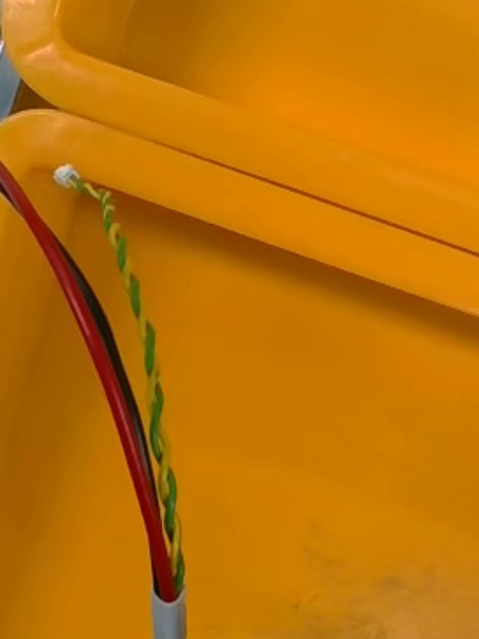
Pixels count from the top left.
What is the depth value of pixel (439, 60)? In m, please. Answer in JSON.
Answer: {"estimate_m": 0.242}
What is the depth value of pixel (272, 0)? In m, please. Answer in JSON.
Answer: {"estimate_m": 0.238}
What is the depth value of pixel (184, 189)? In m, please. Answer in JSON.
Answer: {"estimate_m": 0.187}
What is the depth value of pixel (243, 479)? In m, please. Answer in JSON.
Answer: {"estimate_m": 0.272}
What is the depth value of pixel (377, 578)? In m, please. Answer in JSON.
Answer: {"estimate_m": 0.280}
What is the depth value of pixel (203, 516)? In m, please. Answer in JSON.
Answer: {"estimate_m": 0.276}
